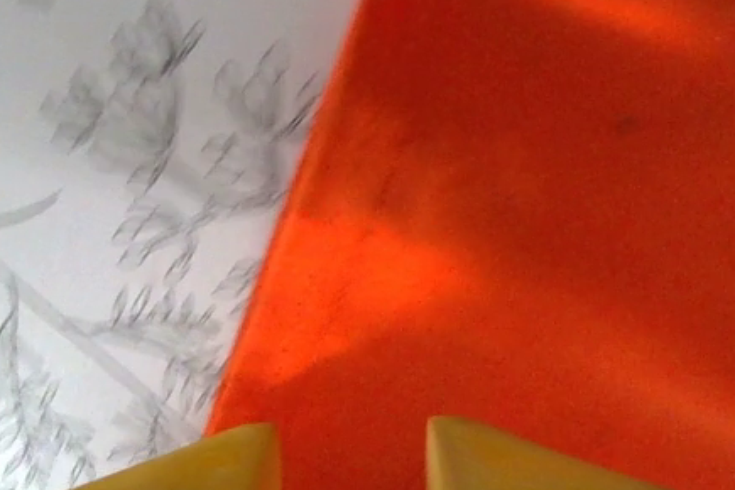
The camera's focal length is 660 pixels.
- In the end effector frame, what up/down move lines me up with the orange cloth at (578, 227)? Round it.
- Up by 1 centimetre.
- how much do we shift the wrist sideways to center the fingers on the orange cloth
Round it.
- Right by 5 centimetres.
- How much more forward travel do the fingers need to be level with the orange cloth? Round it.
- 5 centimetres.
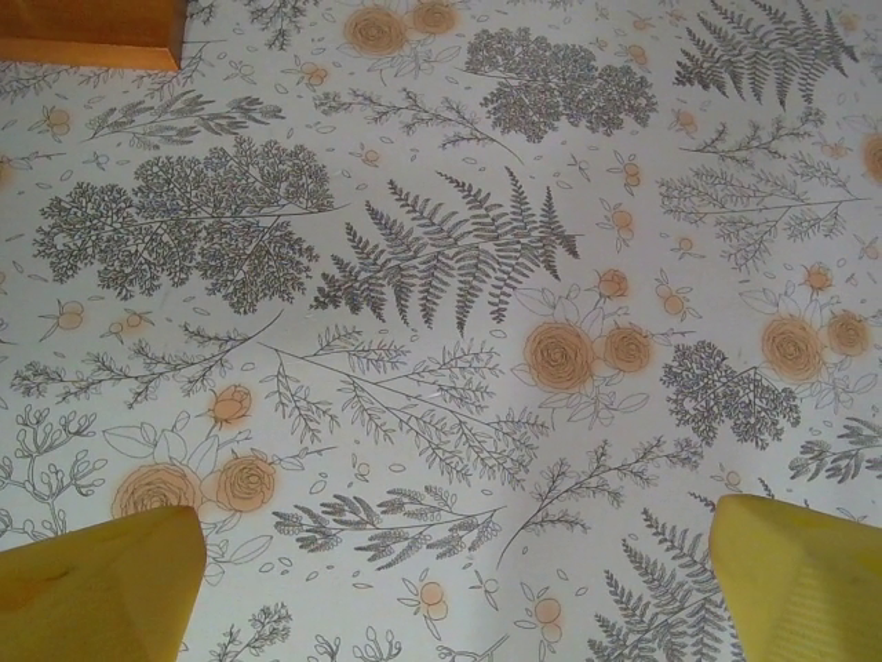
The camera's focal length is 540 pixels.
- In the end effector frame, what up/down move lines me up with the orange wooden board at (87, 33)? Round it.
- Up by 9 centimetres.
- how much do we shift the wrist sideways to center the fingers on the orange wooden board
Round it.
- Left by 20 centimetres.
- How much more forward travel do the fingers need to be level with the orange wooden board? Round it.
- 27 centimetres.
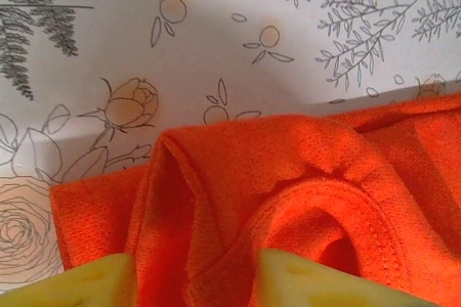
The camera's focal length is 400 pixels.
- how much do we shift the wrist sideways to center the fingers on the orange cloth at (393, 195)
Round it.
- Right by 6 centimetres.
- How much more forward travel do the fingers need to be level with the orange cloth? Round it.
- 4 centimetres.
